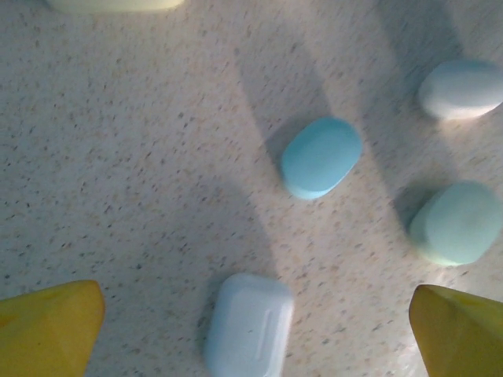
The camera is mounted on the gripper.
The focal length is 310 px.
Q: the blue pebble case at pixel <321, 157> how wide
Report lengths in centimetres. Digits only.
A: 4.0
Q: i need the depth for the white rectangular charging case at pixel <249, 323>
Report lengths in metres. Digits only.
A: 0.167
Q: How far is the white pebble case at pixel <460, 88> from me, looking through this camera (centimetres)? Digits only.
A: 21.4
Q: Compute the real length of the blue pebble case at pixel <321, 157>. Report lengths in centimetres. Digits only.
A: 6.0
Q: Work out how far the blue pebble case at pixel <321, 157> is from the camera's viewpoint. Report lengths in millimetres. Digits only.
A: 194
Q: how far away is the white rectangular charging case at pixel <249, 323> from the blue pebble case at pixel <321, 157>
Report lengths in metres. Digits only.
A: 0.108
